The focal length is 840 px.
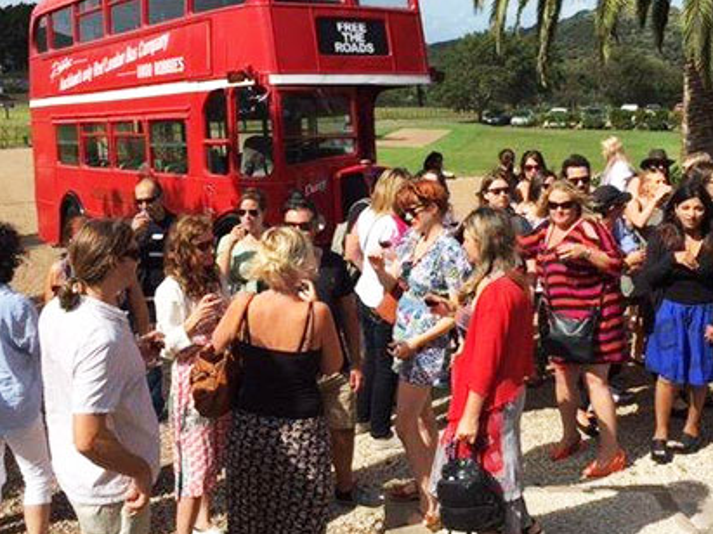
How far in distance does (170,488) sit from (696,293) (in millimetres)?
3499

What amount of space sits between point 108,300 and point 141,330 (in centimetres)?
172

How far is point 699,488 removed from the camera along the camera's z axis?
16.5 feet

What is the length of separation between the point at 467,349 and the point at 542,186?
4610 millimetres

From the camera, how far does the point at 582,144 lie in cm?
4180

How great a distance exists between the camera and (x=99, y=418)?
2915 millimetres

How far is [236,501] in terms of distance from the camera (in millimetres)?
3641

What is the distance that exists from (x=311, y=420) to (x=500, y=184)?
3668 millimetres

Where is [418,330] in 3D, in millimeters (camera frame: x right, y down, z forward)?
(328, 331, 4396)

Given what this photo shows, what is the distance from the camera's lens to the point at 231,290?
5.13 meters

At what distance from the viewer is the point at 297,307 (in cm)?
342

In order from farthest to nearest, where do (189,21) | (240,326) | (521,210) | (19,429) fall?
(189,21) > (521,210) > (19,429) > (240,326)

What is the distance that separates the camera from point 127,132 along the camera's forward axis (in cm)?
1170

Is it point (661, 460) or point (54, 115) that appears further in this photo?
point (54, 115)

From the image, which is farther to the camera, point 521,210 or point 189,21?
point 189,21

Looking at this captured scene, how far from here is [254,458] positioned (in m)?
3.55

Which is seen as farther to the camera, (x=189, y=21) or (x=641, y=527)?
(x=189, y=21)

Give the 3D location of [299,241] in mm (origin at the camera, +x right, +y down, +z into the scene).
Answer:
(-236, -104, 3460)

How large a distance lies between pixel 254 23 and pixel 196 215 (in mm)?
5165

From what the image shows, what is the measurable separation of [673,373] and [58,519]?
3.84 meters

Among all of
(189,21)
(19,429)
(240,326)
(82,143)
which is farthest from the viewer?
(82,143)

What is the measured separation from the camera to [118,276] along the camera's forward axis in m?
3.09

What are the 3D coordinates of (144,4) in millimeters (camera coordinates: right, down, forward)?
(-2724, -3385, 10744)
